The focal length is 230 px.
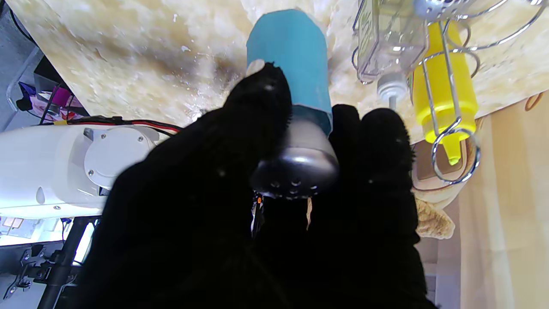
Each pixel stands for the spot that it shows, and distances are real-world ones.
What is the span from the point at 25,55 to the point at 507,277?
5.718ft

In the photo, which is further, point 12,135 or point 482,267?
point 482,267

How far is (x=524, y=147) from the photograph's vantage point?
12.75 inches

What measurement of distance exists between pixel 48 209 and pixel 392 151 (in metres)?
0.35

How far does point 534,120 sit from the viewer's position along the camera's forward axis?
32.3 centimetres

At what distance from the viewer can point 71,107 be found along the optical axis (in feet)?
2.25

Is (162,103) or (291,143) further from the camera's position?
(162,103)

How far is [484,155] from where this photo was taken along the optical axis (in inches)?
14.42

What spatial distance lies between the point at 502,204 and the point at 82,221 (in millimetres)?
932

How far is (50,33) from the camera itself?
13.23 inches

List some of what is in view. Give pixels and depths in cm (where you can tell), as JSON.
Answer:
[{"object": "clear bottle", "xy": [386, 43]}, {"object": "blue bottle", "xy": [289, 60], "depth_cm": 11.9}, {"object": "yellow squeeze bottle", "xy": [444, 92], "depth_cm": 19.9}, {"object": "silver perforated cap", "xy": [296, 169], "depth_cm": 9.8}]

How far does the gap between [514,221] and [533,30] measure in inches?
9.18

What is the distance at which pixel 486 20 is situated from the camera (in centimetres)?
23.9

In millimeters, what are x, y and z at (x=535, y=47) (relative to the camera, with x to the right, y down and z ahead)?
(299, -126, 257)

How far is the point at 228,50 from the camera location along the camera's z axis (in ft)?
1.07

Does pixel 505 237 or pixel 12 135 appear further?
pixel 505 237

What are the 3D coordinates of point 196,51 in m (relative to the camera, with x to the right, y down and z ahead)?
(-0.108, -0.152, 0.333)

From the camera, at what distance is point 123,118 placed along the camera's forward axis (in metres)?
0.56
